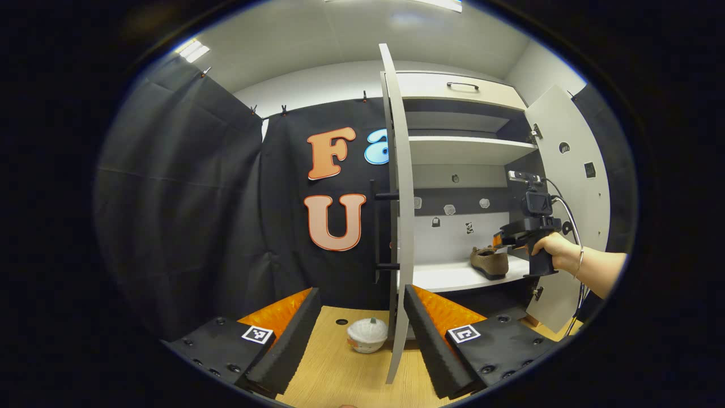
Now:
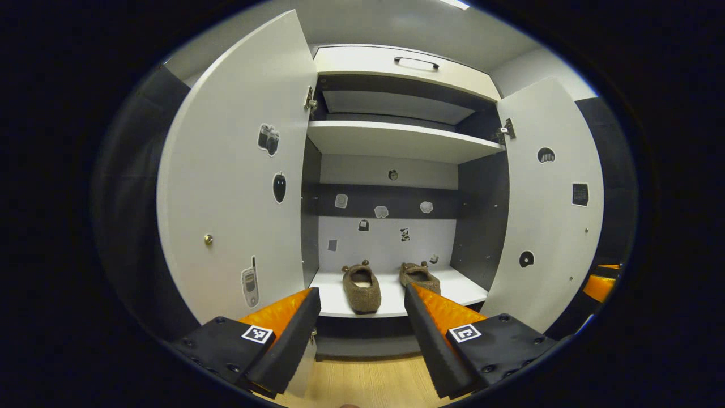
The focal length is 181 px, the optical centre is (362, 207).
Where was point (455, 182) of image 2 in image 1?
[504, 180]
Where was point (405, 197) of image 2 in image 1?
[467, 196]
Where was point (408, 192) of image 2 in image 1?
[468, 192]
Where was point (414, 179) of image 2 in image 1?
[473, 181]
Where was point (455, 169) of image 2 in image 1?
[502, 170]
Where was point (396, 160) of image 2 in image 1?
[456, 166]
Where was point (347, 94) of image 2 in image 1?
[416, 118]
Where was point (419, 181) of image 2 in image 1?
[477, 182]
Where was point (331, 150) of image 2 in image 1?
hidden
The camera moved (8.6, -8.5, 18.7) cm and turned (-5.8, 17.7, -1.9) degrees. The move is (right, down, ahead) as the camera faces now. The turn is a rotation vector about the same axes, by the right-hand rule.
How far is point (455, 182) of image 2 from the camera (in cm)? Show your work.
Same point in image 1: (504, 180)
Lens distortion: too large to triangulate
Depth by eye ≈ 59.8 cm
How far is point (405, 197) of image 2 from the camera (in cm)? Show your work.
Same point in image 1: (467, 196)
Lens distortion: too large to triangulate
Depth by eye ≈ 59.9 cm
